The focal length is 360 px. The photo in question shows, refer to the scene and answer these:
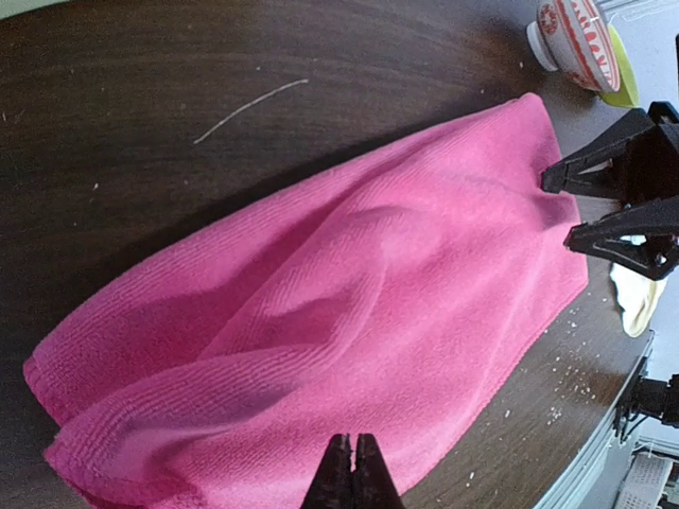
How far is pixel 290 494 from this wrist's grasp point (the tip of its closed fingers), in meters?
0.04

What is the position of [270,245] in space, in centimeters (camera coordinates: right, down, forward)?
(-2.6, -0.7, 11.6)

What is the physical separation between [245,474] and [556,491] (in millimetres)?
390

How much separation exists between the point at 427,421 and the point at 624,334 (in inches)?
17.95

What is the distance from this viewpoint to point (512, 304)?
18.1 cm

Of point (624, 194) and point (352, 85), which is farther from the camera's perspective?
point (624, 194)

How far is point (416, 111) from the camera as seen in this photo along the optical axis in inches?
6.60

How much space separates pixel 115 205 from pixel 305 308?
0.07 metres

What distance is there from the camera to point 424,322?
146mm

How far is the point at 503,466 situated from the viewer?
0.23m

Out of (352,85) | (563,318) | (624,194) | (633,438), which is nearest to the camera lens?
(352,85)

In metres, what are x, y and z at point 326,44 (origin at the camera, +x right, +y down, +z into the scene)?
(-0.010, -0.099, 0.139)

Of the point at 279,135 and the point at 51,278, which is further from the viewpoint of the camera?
the point at 279,135

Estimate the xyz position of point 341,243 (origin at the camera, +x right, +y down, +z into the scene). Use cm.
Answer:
(-0.2, -0.7, 11.7)

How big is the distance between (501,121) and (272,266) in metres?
0.15

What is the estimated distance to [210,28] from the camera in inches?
4.35

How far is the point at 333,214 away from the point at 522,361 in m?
0.19

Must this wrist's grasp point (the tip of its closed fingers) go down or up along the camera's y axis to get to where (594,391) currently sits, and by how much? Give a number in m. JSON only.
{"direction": "down", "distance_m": 0.098}

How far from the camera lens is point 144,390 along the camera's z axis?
0.08 meters

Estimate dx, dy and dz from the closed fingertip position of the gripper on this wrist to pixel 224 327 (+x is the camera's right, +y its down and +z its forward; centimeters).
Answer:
(-3.9, -3.4, 1.1)

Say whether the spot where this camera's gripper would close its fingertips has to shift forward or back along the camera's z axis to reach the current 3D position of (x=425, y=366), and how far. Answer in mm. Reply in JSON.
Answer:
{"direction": "forward", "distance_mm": 56}

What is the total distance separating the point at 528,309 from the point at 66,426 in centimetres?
22.6

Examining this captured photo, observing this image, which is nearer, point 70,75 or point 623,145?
point 70,75

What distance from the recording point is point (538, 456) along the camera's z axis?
262 mm

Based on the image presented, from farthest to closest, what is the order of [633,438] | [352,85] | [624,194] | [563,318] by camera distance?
[633,438]
[563,318]
[624,194]
[352,85]

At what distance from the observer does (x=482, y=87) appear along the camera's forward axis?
0.658 ft

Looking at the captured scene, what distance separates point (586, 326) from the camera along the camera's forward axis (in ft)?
0.99
